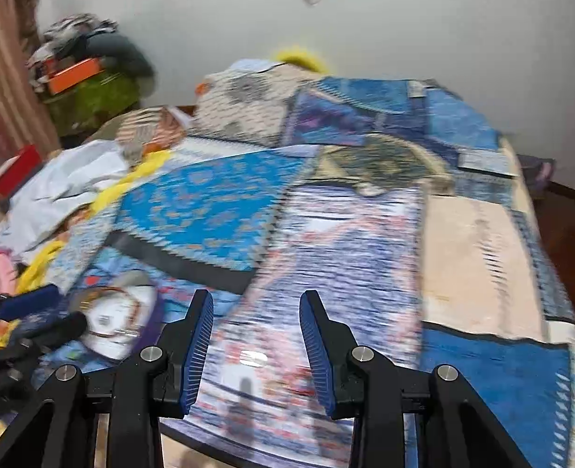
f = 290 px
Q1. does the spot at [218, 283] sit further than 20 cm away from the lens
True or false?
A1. true

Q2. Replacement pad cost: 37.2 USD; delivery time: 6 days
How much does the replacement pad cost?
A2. 37.2 USD

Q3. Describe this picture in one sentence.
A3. A black gripper is over a surface covered in a multicoloured patchwork cloth, with a round dark-rimmed container and a pile of assorted items on the left and a plain grey wall behind.

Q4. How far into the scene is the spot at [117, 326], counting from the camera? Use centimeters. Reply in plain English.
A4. Somewhere near 22.0 cm.

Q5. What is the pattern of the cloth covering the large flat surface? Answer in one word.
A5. Patchwork

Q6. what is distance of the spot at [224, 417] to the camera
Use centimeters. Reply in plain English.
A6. Close to 15.8 cm.

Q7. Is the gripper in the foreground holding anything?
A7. No, nothing is held between the black gripper's fingers.

